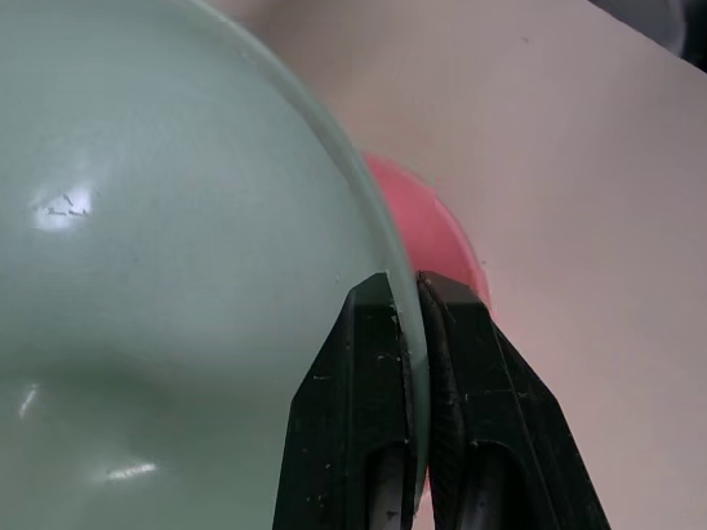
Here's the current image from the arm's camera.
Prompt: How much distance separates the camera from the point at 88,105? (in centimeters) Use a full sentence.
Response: The point at 88,105 is at a depth of 10.6 centimeters.

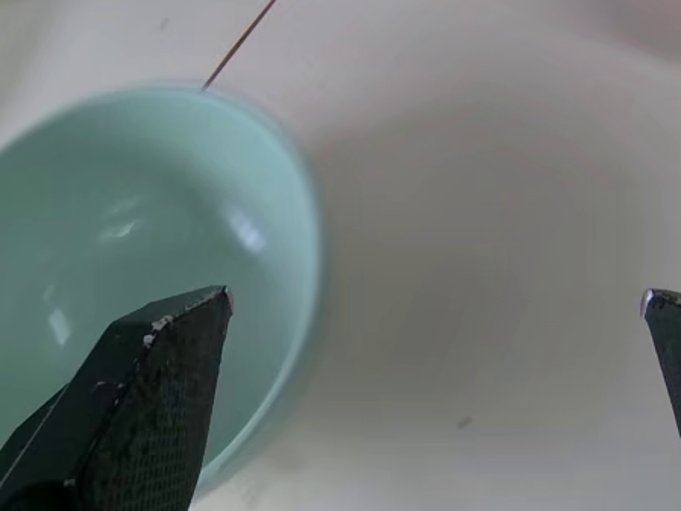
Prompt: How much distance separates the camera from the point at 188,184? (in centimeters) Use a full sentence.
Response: The point at 188,184 is at a depth of 21.0 centimeters.

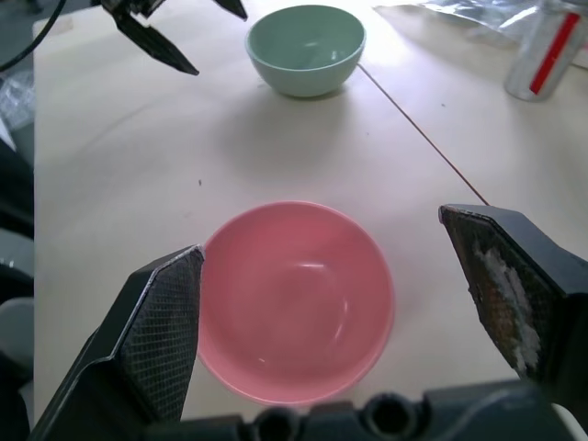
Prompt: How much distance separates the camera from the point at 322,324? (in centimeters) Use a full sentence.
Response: The point at 322,324 is at a depth of 26.0 centimeters.

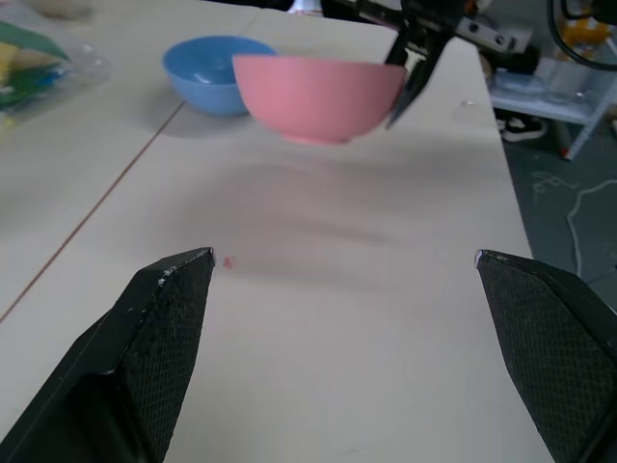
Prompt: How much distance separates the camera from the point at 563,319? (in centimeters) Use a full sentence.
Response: The point at 563,319 is at a depth of 6.8 centimeters.

